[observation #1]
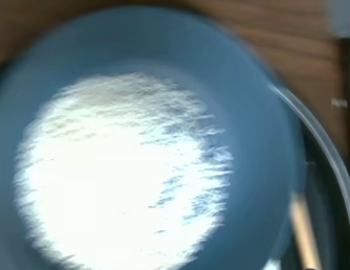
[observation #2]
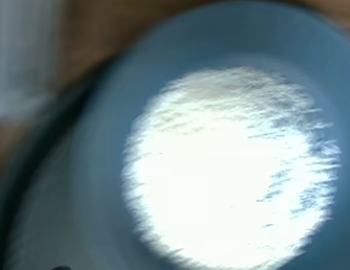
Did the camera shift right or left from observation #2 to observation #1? right
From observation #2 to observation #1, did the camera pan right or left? right
